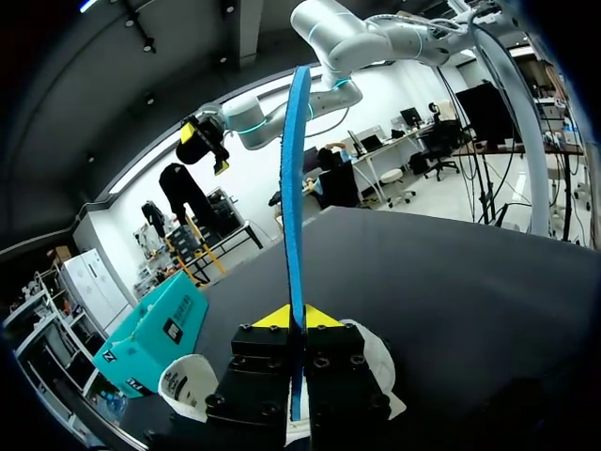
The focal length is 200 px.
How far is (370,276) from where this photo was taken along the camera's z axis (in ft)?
1.152

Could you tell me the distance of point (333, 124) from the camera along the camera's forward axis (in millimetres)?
3166

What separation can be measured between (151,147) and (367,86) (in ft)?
13.771

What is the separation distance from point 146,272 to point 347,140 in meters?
4.221

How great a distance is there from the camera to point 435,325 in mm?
182

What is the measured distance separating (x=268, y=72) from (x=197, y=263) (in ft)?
11.115

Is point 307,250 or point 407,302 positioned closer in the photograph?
point 407,302

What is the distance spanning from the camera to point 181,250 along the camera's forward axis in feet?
8.186

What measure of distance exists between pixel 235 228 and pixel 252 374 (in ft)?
8.955

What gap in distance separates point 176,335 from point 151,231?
329.5 centimetres

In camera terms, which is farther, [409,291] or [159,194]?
[159,194]

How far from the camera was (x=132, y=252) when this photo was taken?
105.92 inches

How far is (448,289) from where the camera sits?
0.213 m

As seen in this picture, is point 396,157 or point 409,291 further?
point 396,157

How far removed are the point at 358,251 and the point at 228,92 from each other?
3167 mm

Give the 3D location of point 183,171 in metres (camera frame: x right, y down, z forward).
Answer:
(-1.345, -0.688, 1.963)

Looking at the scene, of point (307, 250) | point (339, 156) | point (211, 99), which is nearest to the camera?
point (307, 250)

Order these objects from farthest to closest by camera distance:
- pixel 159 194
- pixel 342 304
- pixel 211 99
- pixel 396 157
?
1. pixel 396 157
2. pixel 159 194
3. pixel 211 99
4. pixel 342 304

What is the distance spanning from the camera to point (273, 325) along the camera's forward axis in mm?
86

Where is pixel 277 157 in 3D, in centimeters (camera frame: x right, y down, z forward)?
(-34.6, -118.0, 304.7)

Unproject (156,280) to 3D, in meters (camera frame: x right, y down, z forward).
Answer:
(-2.311, 0.811, 2.539)

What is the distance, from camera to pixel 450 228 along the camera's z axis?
1.042ft

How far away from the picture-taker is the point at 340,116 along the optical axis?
3.171 metres
